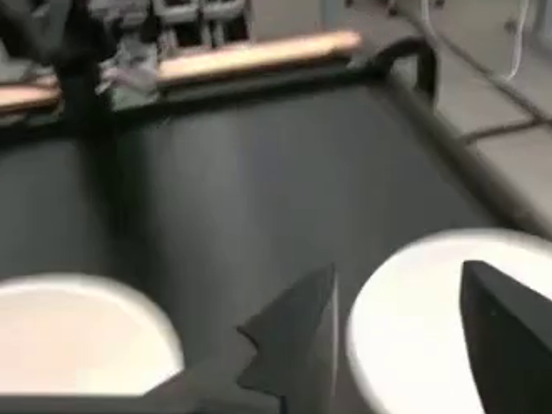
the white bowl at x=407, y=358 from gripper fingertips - 185 mm.
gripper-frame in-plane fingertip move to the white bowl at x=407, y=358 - 21 mm to the right; 124 mm down.
